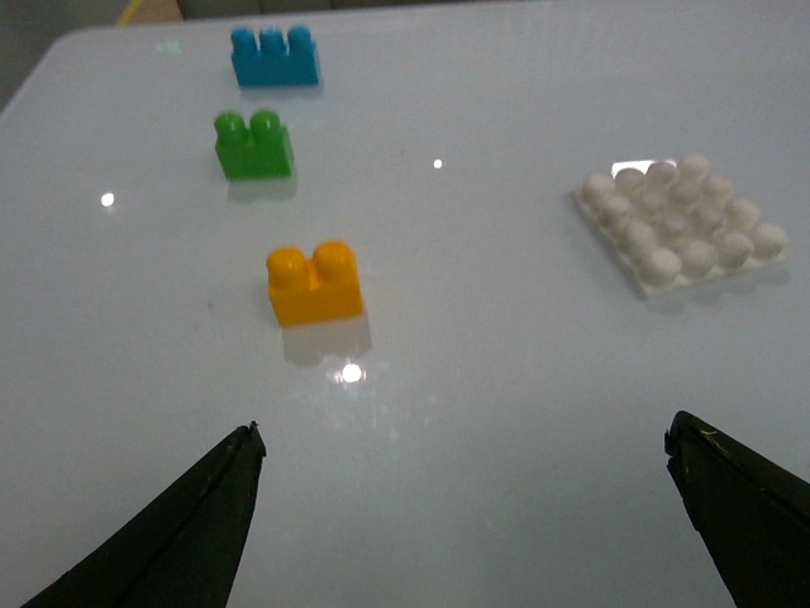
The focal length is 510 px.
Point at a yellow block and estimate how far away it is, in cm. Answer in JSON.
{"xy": [313, 290], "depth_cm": 35.1}
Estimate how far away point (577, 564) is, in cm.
27.0
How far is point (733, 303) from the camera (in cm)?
37.7
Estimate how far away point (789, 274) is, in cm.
39.3
